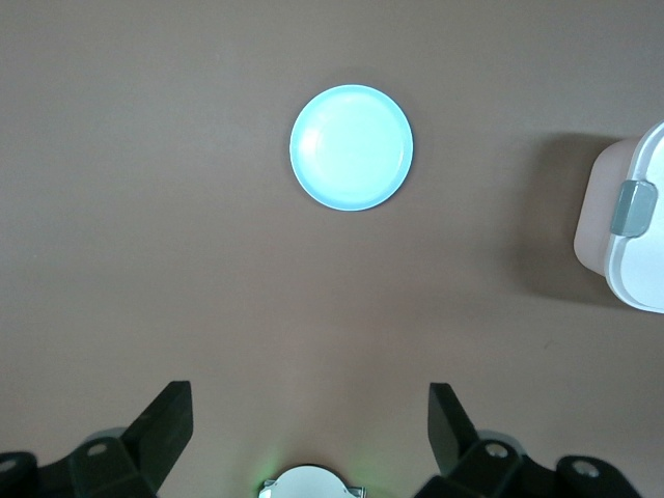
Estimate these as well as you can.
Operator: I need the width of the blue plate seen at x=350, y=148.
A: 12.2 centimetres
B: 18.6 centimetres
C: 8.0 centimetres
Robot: B
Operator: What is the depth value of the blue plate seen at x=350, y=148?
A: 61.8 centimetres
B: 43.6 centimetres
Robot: A
